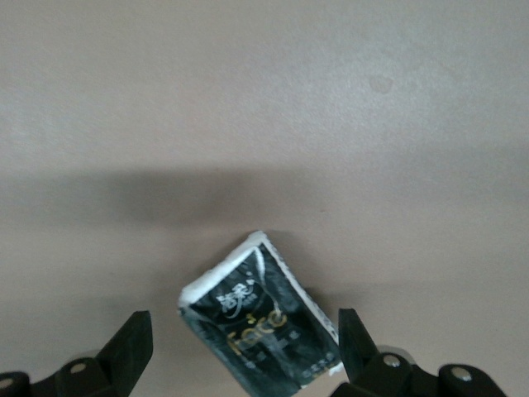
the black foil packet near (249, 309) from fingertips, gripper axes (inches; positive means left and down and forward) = [-0.1, -0.2, -0.1]
